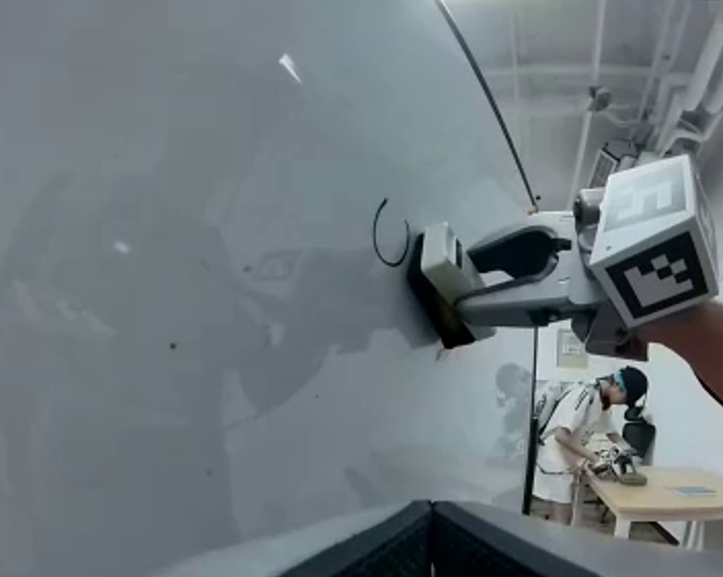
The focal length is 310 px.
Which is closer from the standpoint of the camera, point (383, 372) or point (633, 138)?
point (383, 372)

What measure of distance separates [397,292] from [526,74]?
277.8 centimetres

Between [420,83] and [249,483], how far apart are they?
40.8cm

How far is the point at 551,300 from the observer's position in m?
0.195

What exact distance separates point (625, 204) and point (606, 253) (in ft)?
0.142

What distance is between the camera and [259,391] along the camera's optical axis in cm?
15.7

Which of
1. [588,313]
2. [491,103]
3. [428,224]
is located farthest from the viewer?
[491,103]

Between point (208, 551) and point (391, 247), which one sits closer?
point (208, 551)

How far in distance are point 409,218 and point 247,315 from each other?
0.182 m

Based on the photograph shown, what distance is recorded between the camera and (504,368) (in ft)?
1.646

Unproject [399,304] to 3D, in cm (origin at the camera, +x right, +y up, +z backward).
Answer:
(3.2, -1.3, -26.3)

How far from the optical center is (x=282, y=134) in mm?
190

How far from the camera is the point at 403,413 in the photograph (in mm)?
249

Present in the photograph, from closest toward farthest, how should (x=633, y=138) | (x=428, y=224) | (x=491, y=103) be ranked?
(x=428, y=224) → (x=491, y=103) → (x=633, y=138)

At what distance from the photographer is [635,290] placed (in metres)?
0.144

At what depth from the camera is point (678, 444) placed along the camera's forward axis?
1.903 meters

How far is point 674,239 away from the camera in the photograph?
114mm

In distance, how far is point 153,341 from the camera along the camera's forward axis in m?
0.124

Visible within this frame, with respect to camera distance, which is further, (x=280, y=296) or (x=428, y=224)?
(x=428, y=224)

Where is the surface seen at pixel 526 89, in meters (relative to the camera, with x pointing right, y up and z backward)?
(1.249, 1.717, -2.195)

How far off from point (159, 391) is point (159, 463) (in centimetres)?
3.1

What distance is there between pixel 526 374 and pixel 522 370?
47 millimetres

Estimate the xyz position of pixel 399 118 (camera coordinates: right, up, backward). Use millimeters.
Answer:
(31, 167, -293)
